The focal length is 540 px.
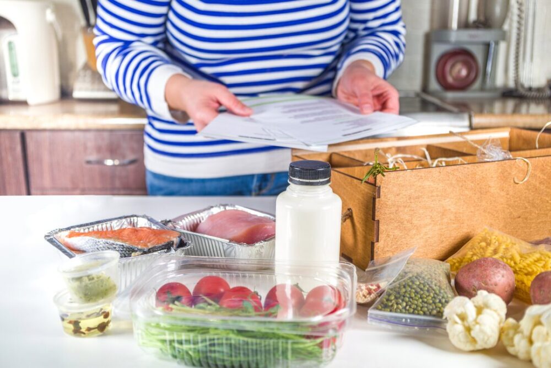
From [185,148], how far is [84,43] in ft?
4.31

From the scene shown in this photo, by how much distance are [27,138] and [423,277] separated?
1654mm

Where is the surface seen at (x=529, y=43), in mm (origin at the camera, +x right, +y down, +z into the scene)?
(1165, -642, 2500)

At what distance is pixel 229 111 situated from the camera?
1.08m

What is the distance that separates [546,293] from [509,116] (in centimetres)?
142

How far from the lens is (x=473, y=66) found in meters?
2.36

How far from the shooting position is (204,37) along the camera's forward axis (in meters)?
1.25

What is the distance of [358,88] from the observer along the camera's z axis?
1.15 meters

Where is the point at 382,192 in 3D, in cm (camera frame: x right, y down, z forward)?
(15, 1, 78)

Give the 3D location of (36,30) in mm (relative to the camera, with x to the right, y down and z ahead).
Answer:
(-921, -589, 2096)

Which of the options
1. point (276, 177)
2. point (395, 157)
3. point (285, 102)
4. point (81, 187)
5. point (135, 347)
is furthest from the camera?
point (81, 187)

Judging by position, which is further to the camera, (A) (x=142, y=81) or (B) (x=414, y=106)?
(B) (x=414, y=106)

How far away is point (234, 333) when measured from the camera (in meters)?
0.56

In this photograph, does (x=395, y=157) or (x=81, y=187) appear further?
(x=81, y=187)

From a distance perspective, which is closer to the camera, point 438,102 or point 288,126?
point 288,126

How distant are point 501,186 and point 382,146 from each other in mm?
235

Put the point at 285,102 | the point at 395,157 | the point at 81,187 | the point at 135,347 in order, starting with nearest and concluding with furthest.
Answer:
the point at 135,347
the point at 395,157
the point at 285,102
the point at 81,187

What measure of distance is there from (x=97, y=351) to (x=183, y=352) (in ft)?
0.37

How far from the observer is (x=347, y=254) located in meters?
0.86

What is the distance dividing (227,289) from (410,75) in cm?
213

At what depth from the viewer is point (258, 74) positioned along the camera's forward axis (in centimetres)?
131

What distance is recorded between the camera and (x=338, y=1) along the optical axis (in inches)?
50.6

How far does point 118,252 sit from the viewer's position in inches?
28.1
